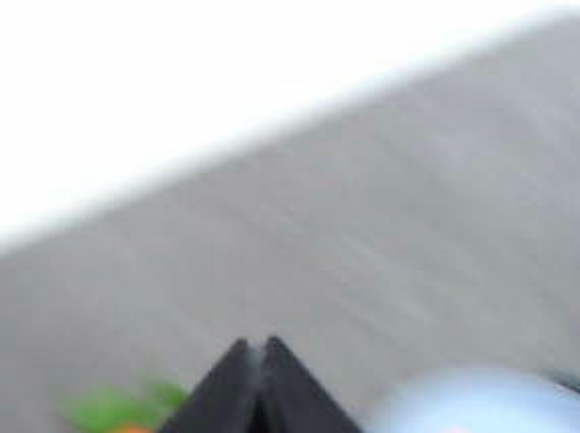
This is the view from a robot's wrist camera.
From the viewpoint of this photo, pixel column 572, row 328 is 74 centimeters away.
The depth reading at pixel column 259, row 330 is 74 centimeters.
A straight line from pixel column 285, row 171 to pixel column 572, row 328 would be 31 centimeters long.
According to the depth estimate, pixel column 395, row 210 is 86 centimeters from the camera.
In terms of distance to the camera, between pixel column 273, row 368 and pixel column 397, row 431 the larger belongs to pixel column 397, row 431.
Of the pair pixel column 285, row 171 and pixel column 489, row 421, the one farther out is pixel column 285, row 171.
